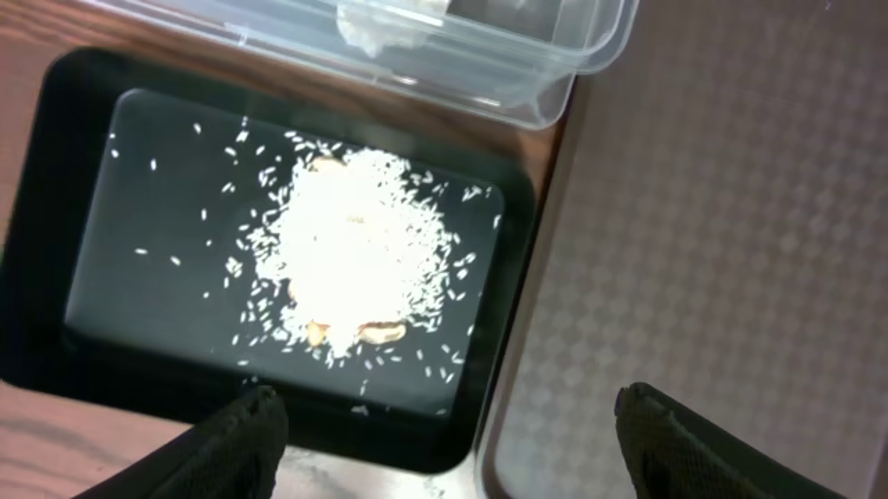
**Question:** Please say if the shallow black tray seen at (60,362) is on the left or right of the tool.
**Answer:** That's left.

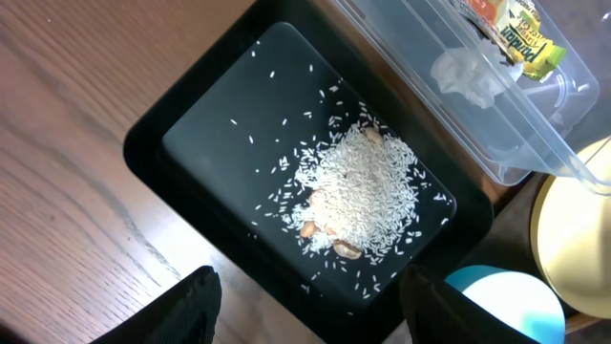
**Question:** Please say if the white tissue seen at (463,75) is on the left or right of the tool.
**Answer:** That's right.

